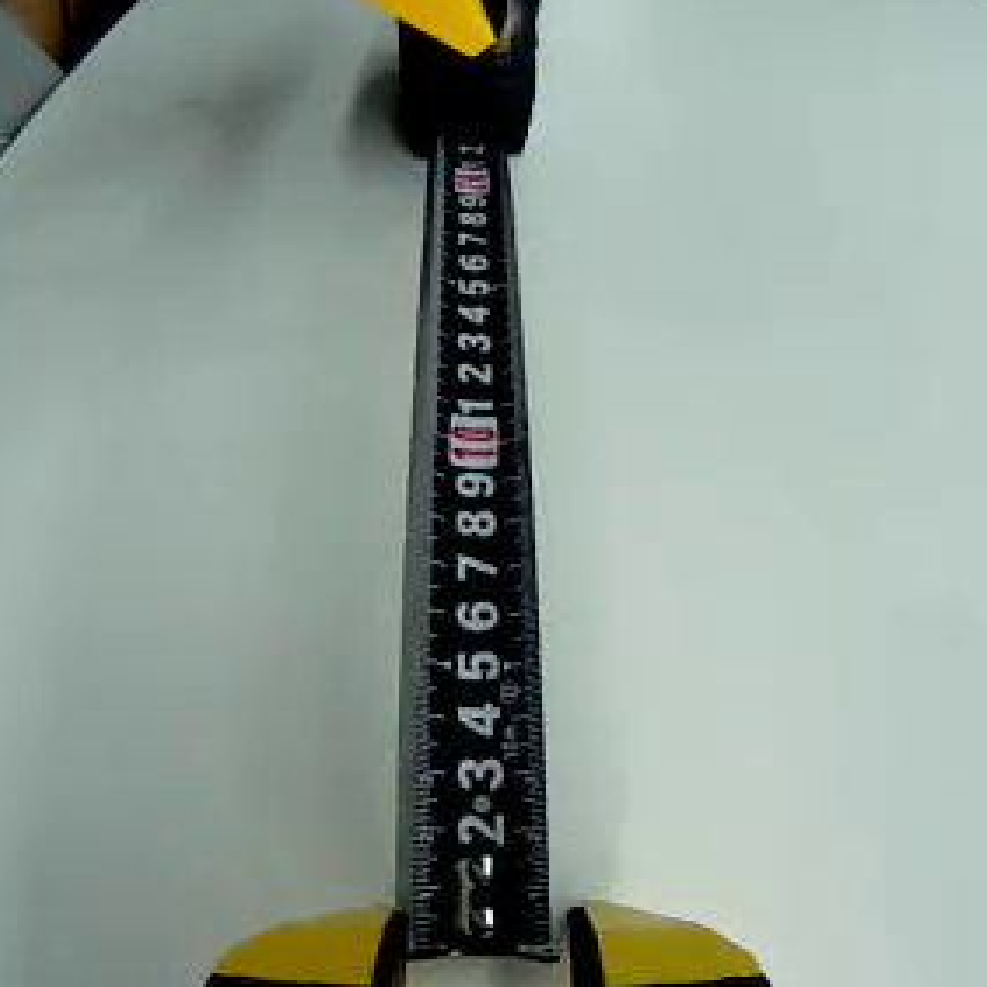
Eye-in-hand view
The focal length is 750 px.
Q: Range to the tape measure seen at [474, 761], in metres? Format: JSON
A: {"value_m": 0.124}
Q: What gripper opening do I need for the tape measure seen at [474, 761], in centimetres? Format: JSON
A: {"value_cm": 2.4}
